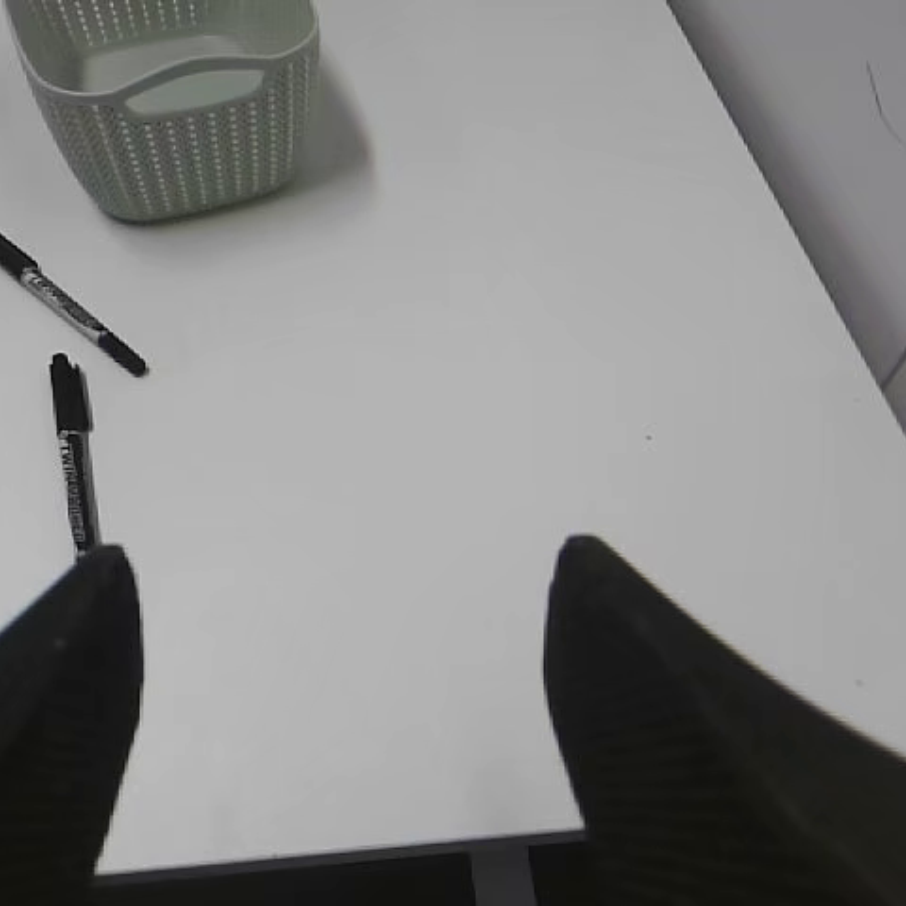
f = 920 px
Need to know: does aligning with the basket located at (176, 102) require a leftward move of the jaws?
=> Yes.
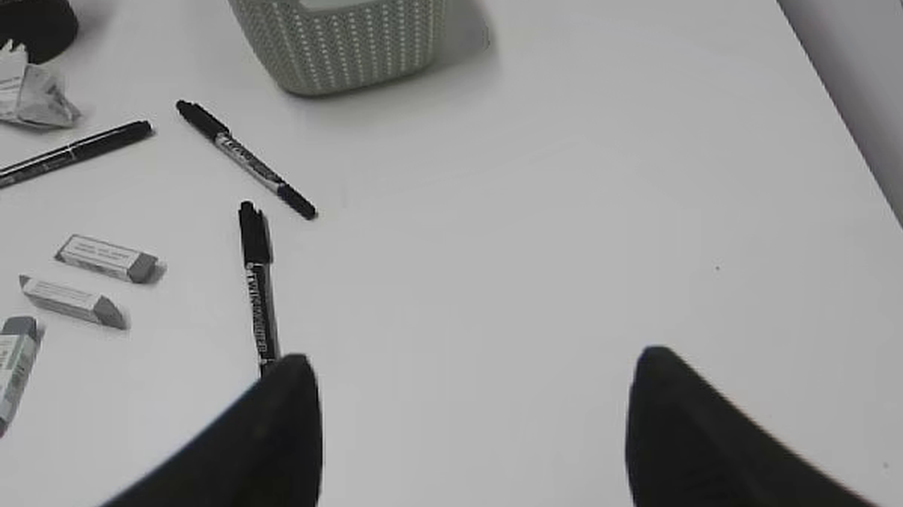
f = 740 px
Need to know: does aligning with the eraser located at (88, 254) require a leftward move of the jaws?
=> Yes.
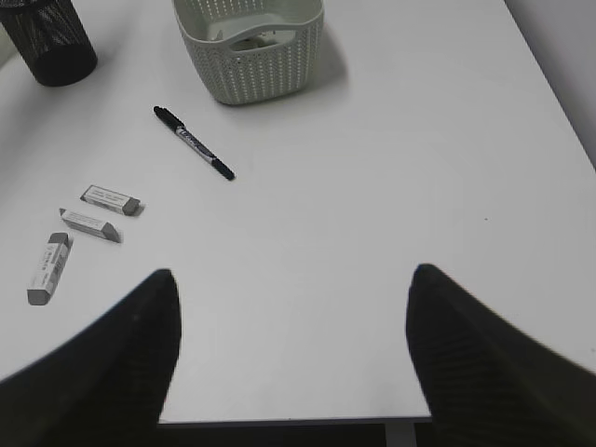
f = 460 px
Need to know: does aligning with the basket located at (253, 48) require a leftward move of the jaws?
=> Yes.
